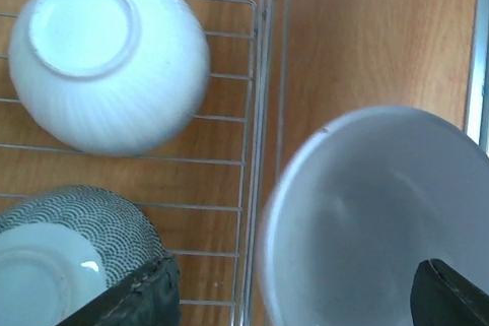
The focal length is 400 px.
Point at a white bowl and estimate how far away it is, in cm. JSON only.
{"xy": [110, 63], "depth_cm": 20.4}
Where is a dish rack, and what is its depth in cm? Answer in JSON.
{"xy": [198, 187], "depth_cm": 28.4}
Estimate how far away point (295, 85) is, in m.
0.305
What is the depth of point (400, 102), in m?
0.312
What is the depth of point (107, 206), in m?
0.228
